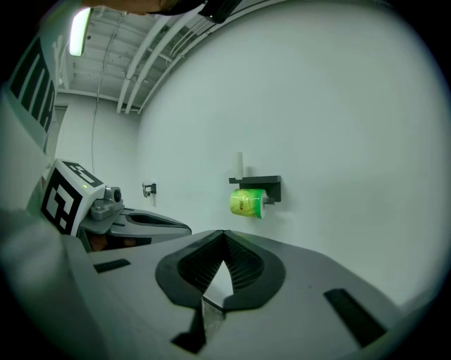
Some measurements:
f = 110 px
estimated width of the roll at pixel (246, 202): 10.3 centimeters
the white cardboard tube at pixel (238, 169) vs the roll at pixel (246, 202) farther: The white cardboard tube
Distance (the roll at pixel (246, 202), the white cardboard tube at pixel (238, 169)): 12.2 centimeters
